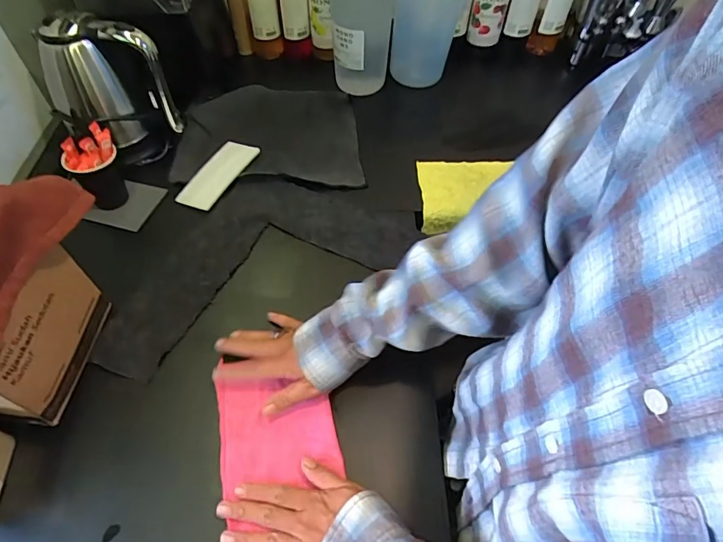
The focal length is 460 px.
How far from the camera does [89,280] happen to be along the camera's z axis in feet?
1.92

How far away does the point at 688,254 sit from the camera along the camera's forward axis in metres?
0.22

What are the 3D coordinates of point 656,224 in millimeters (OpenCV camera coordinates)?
(151, -25, 243)

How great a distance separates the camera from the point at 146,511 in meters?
0.51

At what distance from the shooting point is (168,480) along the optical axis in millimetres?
521

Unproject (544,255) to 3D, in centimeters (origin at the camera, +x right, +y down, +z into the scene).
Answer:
(16.0, -1.5, 41.4)

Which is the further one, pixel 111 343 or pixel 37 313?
pixel 111 343

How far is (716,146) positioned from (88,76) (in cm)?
78.6

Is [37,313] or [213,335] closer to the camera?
[37,313]

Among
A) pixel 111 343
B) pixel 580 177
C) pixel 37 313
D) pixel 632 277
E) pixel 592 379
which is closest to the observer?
pixel 632 277

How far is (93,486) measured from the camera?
51.6 centimetres

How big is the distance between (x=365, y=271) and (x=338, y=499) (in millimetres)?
306

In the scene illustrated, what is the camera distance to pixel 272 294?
66.2 cm

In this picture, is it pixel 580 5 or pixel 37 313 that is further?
pixel 580 5

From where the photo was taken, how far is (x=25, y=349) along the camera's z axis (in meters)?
0.47

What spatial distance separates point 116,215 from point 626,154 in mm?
719

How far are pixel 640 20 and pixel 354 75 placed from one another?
598 mm

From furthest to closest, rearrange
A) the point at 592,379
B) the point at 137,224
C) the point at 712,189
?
1. the point at 137,224
2. the point at 592,379
3. the point at 712,189

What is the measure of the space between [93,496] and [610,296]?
55.5cm

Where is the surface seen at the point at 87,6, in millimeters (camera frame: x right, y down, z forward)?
(-497, -481, 765)

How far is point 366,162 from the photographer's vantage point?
2.614 ft

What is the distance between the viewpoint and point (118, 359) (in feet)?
1.93

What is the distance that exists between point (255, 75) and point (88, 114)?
16.43 inches
